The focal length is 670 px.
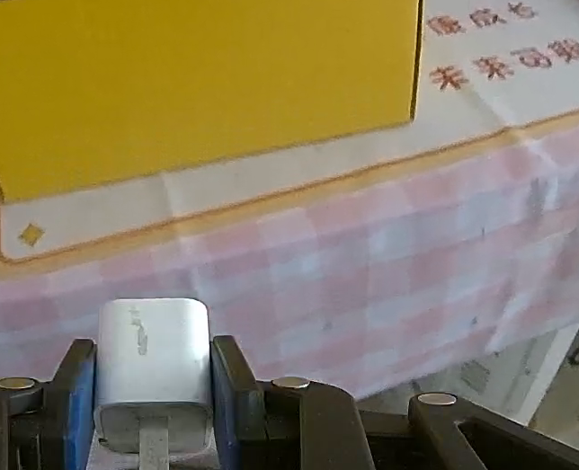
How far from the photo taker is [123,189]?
349mm

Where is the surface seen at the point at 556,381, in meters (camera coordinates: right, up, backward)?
(0.457, -0.246, -1.058)

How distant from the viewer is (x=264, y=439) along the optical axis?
92 millimetres

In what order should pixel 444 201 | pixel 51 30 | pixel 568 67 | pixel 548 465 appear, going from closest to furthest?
pixel 548 465, pixel 51 30, pixel 444 201, pixel 568 67

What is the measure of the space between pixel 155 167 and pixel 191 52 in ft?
0.23

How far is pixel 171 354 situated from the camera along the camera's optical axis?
0.388ft

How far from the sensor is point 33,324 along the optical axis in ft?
1.00

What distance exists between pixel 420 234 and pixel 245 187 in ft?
0.31

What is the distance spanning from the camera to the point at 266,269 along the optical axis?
1.074ft

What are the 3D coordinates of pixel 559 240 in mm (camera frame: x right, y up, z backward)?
(168, -5, -394)

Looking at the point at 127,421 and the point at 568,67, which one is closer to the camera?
the point at 127,421

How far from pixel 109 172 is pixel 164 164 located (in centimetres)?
3.0

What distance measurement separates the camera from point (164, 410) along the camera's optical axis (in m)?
0.11

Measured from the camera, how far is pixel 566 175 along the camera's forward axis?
0.36 metres

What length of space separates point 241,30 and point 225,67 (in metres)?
0.02

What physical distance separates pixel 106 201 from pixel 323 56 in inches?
5.35

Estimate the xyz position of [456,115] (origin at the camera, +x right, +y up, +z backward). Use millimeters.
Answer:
(101, 69, -389)

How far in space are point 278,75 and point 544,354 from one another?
1.768 ft

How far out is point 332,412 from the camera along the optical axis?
0.09 m

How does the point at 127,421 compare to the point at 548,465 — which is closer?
the point at 548,465

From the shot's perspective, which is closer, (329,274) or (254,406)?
(254,406)

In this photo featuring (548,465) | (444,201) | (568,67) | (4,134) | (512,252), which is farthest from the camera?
(568,67)

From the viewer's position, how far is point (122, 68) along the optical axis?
1.003 ft
